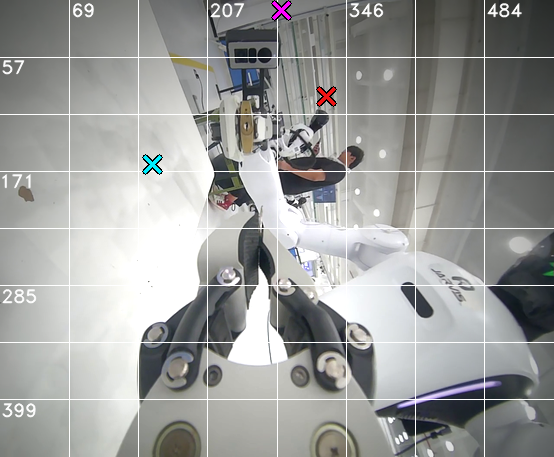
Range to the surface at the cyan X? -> approx. 37.0cm
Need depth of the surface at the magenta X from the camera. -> approx. 362.8cm
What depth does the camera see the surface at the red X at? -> approx. 476.6cm
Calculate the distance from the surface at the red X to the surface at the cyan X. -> approx. 561.4cm
